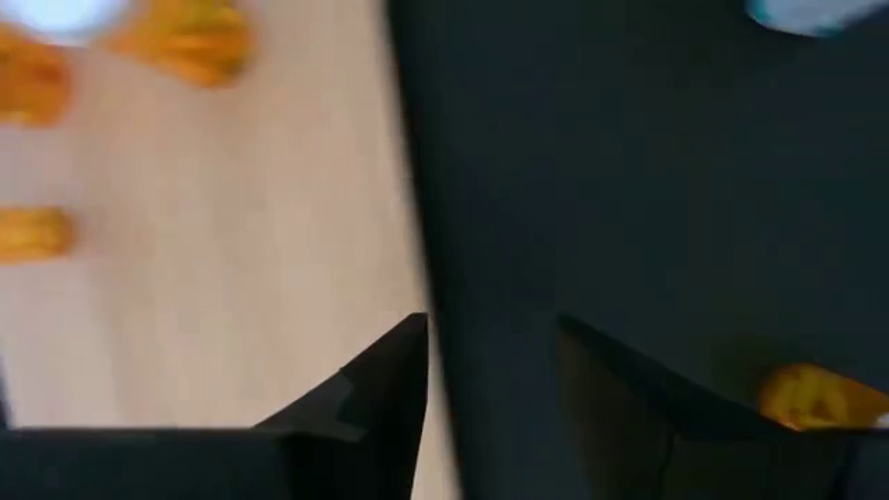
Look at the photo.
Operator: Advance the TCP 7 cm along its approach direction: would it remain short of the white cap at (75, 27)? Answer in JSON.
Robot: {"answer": false}
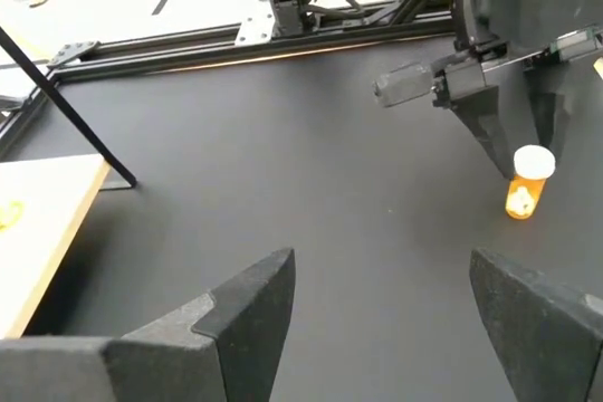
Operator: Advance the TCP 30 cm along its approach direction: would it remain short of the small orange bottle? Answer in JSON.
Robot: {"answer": false}
